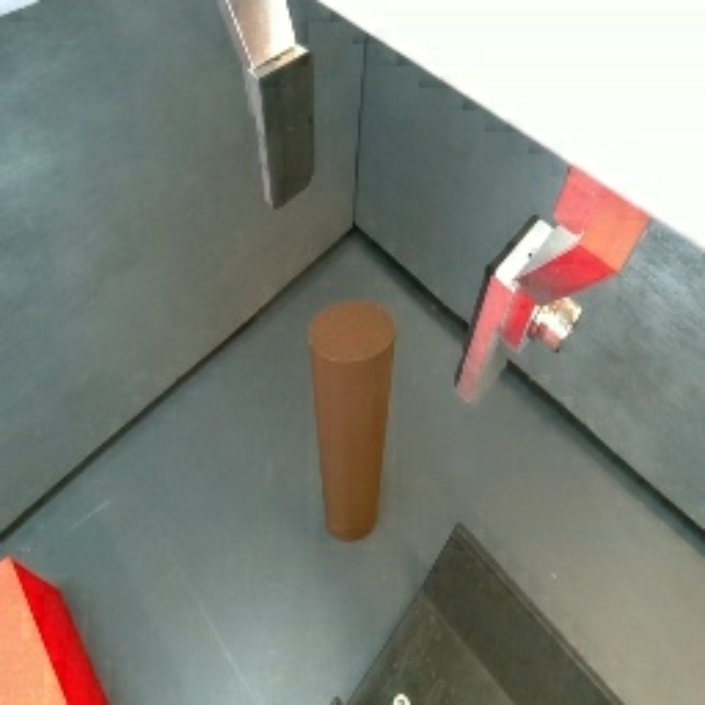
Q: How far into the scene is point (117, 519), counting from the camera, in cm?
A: 28.9 centimetres
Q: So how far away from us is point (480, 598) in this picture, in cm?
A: 24.2 centimetres
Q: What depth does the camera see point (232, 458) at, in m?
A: 0.310 metres
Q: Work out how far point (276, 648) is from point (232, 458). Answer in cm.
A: 10.2 centimetres
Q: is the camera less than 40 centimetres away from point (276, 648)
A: Yes
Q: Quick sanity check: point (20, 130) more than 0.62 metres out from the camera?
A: No
